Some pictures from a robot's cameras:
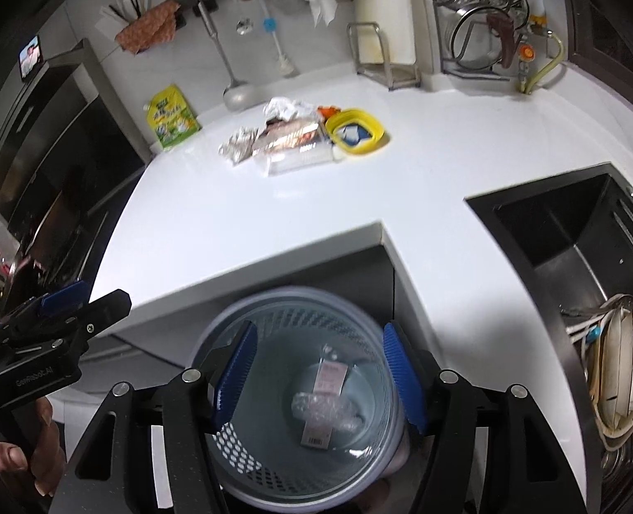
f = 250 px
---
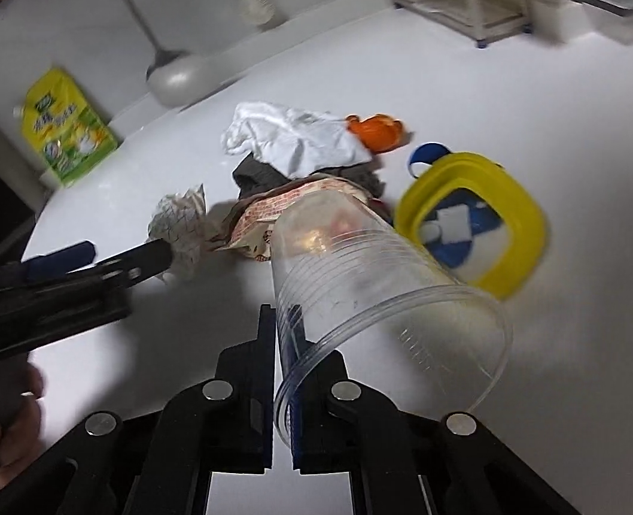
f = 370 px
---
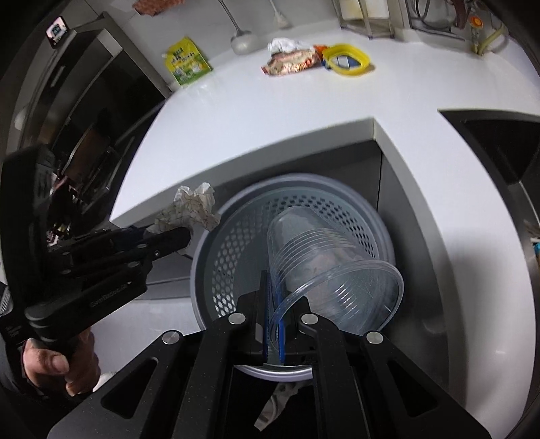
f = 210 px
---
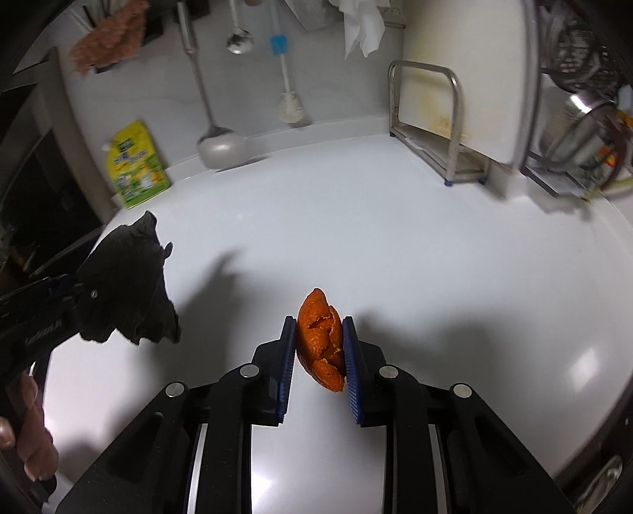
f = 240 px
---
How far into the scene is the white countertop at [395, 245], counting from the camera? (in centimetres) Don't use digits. Twenty-four centimetres
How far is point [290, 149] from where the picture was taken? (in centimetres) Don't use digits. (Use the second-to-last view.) Twenty-four centimetres
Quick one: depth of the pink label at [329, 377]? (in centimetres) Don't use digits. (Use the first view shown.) Forty-four centimetres
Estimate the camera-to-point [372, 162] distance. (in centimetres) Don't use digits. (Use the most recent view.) Thirty-six centimetres
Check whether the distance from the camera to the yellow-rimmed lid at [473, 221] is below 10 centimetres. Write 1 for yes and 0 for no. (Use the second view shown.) 0
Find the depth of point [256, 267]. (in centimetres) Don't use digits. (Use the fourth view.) Twenty-four centimetres
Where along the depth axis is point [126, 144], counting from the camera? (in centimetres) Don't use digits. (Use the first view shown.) Fifty-two centimetres
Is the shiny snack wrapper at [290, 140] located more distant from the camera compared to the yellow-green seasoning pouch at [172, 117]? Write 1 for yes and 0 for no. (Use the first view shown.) 0
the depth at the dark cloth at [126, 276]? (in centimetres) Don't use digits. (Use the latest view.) Thirteen centimetres
